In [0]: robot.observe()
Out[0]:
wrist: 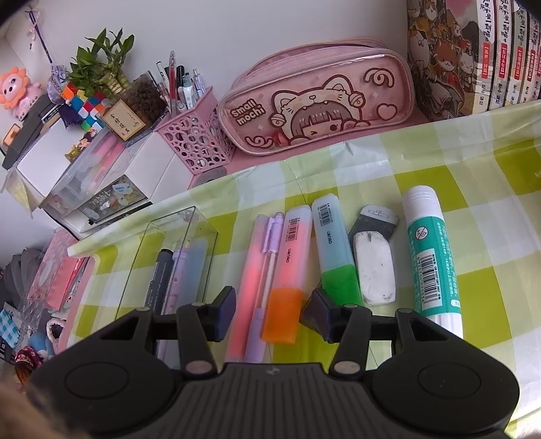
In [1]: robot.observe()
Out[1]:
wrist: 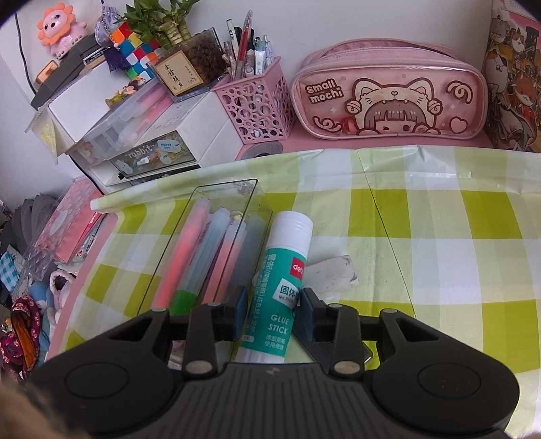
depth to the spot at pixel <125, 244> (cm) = 31.5
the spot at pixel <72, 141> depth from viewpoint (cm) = 22.6
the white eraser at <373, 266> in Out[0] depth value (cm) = 15.6
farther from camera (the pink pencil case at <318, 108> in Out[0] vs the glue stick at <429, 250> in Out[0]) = pink pencil case
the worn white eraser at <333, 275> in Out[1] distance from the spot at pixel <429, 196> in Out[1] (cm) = 11.9
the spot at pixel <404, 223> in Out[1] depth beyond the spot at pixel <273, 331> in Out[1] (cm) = 6.8
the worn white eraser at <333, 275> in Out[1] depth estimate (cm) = 18.1
